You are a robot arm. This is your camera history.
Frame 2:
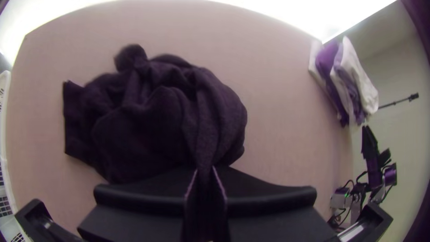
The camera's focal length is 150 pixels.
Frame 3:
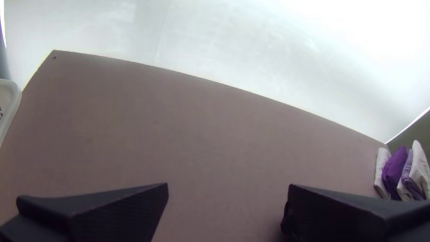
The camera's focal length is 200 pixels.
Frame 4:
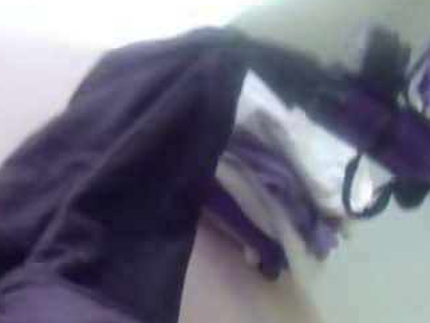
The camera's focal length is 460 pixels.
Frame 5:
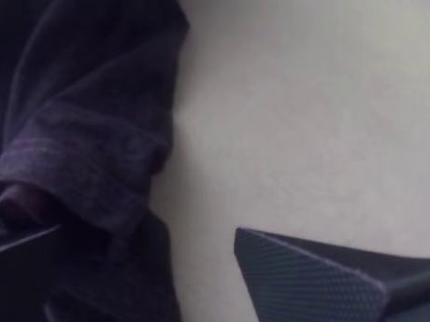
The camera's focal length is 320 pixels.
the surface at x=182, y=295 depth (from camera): 16.3 cm
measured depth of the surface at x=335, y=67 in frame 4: 37.4 cm
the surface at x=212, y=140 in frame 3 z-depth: 34.0 cm
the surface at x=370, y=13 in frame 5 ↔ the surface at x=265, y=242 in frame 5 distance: 28.0 cm
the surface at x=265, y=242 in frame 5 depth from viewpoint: 9.6 cm
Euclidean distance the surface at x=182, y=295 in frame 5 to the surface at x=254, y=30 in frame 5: 19.1 cm
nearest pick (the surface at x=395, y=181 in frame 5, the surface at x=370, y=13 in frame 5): the surface at x=395, y=181 in frame 5
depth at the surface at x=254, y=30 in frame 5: 23.2 cm
